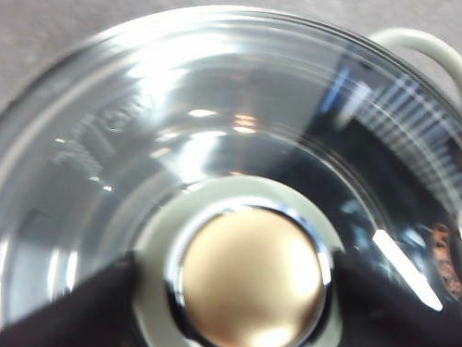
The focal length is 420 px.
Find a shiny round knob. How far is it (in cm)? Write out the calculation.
Position in the image: (253, 288)
Edges: (184, 296), (320, 269)
Size in the image = √((320 − 184)² + (296 − 269)²) = 139 px
Physical size ≈ 3.9 cm
Distance = focal length × physical size / size in the image = 420 × 3.9 / 139 = 11.8 cm
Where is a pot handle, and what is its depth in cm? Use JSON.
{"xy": [395, 37], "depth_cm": 21.8}
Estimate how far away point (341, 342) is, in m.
0.121
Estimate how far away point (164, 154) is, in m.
0.201
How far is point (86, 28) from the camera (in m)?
0.337
